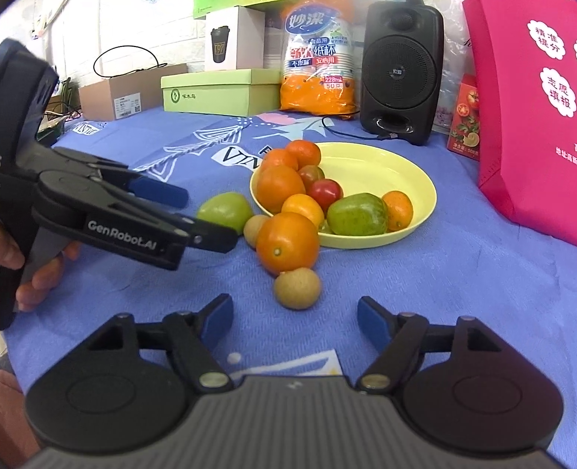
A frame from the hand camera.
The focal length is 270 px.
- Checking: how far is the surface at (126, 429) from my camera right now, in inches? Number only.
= 1.4
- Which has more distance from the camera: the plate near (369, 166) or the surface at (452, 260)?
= plate near (369, 166)
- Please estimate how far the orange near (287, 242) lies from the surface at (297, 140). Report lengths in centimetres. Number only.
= 16.9
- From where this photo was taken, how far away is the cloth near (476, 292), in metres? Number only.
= 0.165
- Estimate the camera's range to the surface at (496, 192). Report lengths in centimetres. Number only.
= 23.2
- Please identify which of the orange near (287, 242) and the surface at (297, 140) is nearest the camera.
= orange near (287, 242)
